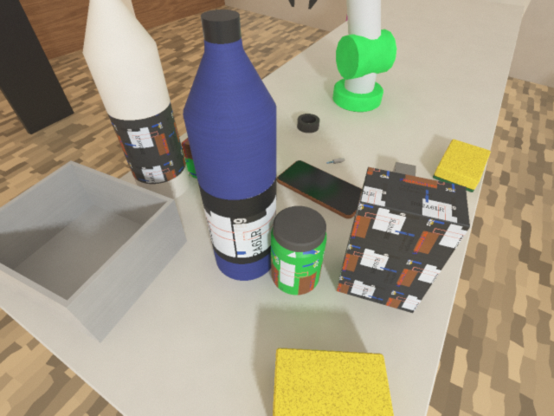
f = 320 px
How far away does the bin seen at column 80, row 239 sit from the point where this was shot? Answer in a sentence.
Looking through the camera, the bin seen at column 80, row 239 is about 486mm away.

Say which is nearer to the lens: the jar seen at column 297, row 249 or the phone seen at column 321, row 188. Answer in a sentence.
Checking the jar seen at column 297, row 249 against the phone seen at column 321, row 188, the one with less depth is the jar.

What's the distance from my viewpoint to the surface at column 523, row 127? Tell me briefly.
The depth of the surface at column 523, row 127 is 2281mm.

closer one? the surface at column 181, row 127 / the surface at column 127, row 178
Answer in a sentence.
Between the surface at column 181, row 127 and the surface at column 127, row 178, the one that comes first in depth is the surface at column 127, row 178.

In this image, which is closer: the surface at column 401, row 186 or the surface at column 110, row 223? Answer in a sentence.
In the depth comparison of the surface at column 401, row 186 and the surface at column 110, row 223, the closer one is the surface at column 401, row 186.

